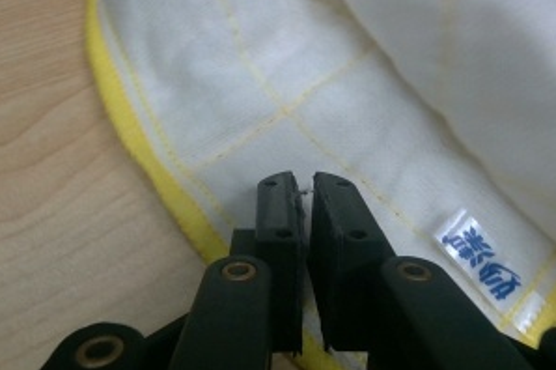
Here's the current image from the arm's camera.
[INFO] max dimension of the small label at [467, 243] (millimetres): 24
